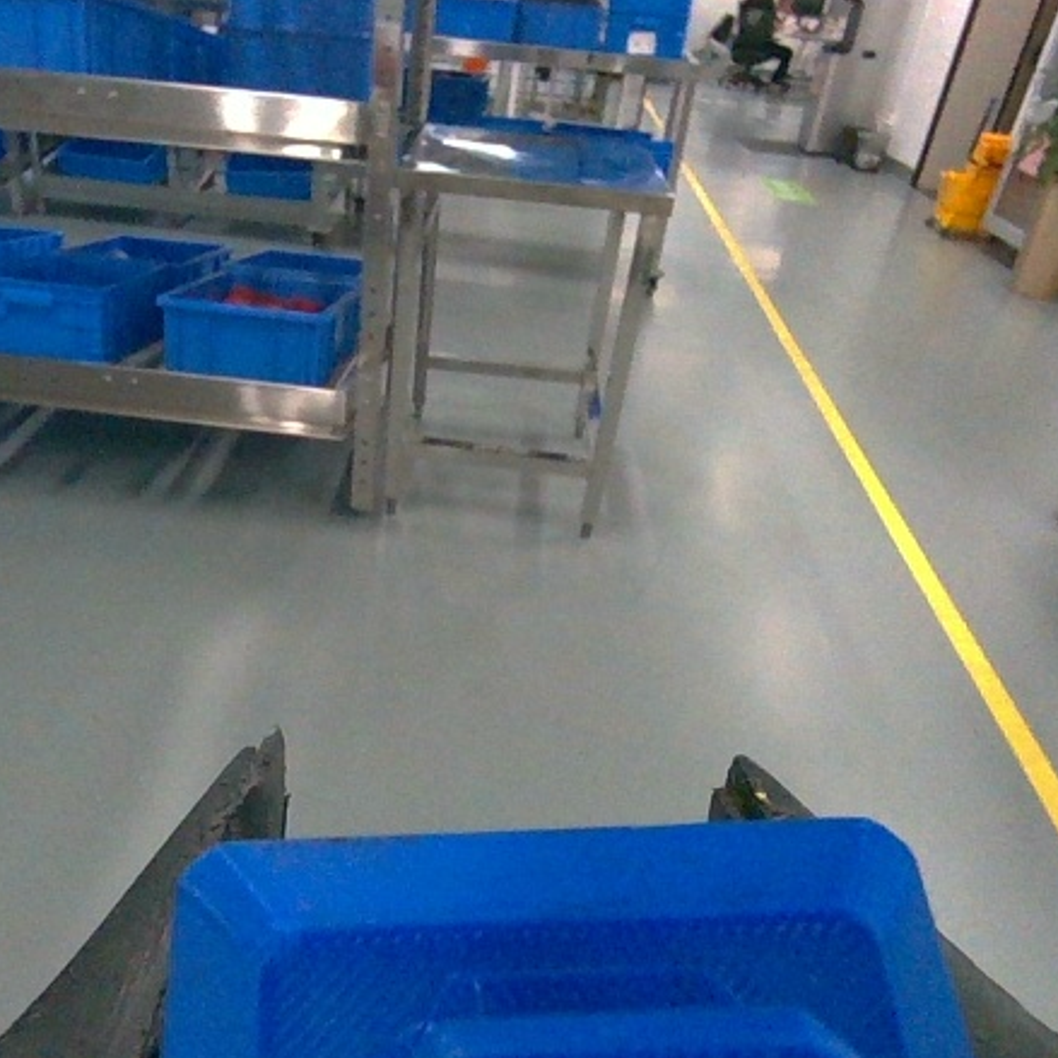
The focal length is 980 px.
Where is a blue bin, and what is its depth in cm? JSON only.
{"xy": [736, 977], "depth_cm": 6.1}
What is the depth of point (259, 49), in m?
2.098
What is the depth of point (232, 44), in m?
2.068
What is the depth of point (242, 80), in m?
2.132
